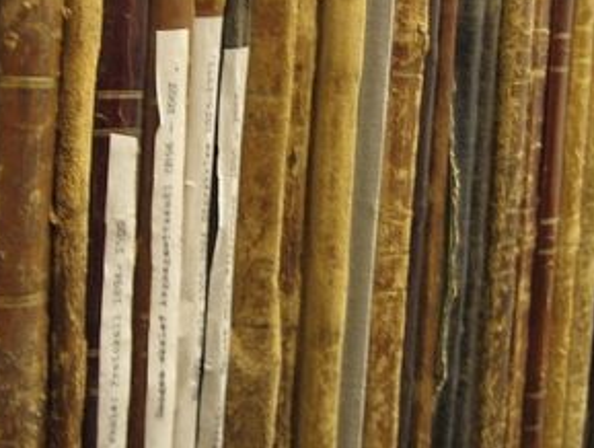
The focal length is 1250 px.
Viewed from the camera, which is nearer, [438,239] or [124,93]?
[124,93]

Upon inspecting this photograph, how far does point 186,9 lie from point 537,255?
298 millimetres

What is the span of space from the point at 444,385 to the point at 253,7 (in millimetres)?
243

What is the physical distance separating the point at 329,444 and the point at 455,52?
0.66 feet

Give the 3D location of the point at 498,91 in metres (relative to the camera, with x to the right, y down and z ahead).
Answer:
(0.11, -0.07, 0.65)

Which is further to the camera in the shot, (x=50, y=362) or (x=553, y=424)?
(x=553, y=424)

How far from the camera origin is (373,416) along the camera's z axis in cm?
61

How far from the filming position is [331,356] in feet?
1.89

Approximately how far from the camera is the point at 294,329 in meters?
0.57

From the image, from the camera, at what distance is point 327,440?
0.59 meters

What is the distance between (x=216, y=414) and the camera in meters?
0.54

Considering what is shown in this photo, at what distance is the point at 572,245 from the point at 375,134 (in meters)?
0.20

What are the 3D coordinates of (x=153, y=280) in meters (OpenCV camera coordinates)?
(-0.06, 0.02, 0.50)

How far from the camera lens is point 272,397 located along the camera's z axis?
55 cm

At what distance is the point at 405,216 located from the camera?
60cm

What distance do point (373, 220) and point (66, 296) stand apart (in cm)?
17

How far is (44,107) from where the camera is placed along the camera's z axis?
1.47 feet

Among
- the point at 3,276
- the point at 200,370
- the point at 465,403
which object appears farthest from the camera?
the point at 465,403

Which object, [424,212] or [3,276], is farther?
[424,212]

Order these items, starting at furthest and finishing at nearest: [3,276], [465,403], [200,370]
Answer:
1. [465,403]
2. [200,370]
3. [3,276]

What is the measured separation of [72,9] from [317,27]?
0.13 meters

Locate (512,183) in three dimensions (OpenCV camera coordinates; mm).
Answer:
(115, -21, 661)

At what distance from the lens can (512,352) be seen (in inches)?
27.5
